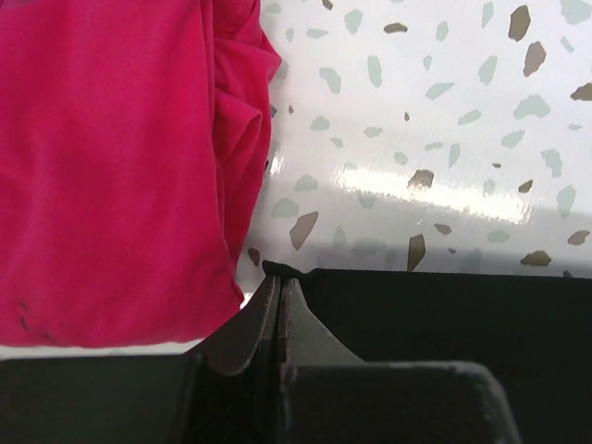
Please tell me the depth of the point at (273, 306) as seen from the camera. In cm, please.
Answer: 10.8 centimetres
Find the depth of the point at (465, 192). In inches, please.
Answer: 8.9 inches
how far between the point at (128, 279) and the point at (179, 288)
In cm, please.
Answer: 2.7 centimetres
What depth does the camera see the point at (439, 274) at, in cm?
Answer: 23.2 centimetres
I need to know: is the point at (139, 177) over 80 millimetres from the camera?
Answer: Yes
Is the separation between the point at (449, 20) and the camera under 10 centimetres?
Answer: No
